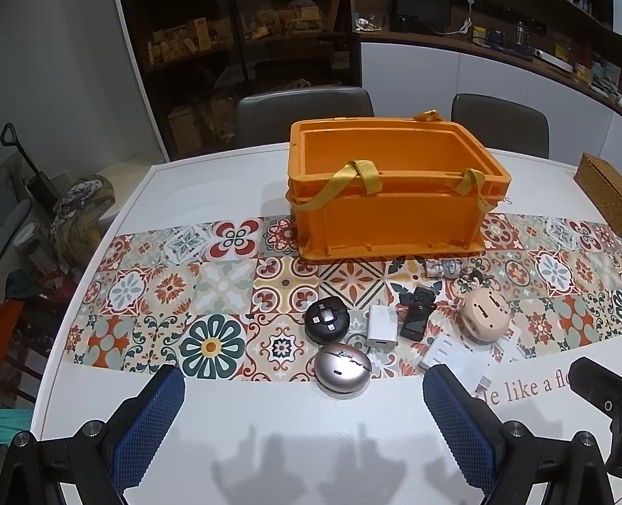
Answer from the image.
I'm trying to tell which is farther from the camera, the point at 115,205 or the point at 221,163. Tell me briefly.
I think the point at 115,205.
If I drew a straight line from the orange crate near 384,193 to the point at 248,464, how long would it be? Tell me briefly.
Just about 13.4 in.
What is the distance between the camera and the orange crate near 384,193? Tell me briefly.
The orange crate near 384,193 sits about 13.4 in away.
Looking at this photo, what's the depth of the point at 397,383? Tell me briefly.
Looks like 11.7 in.
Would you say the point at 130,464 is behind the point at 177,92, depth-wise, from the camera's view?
nope
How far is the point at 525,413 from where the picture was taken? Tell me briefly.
Its depth is about 9.5 in.
